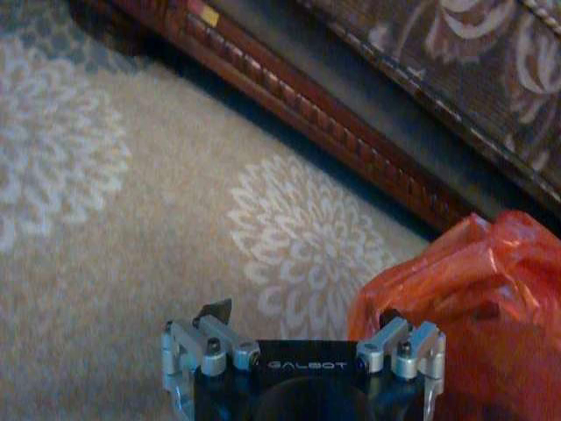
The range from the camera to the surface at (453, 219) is 744 mm.
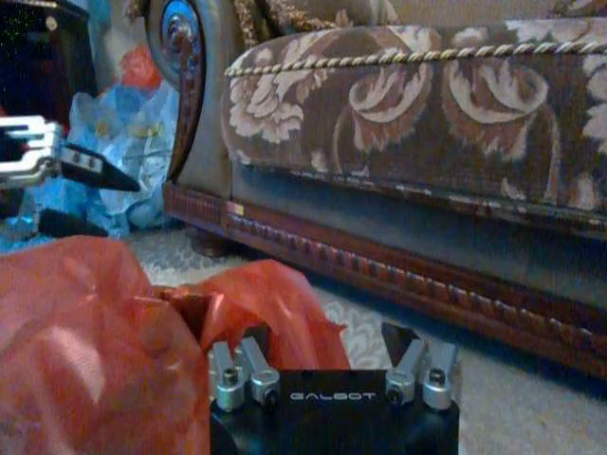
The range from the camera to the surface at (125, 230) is 995 mm.
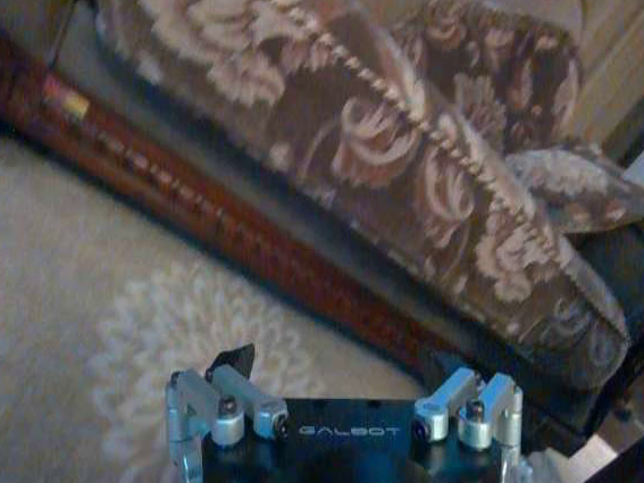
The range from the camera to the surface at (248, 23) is 470 mm.
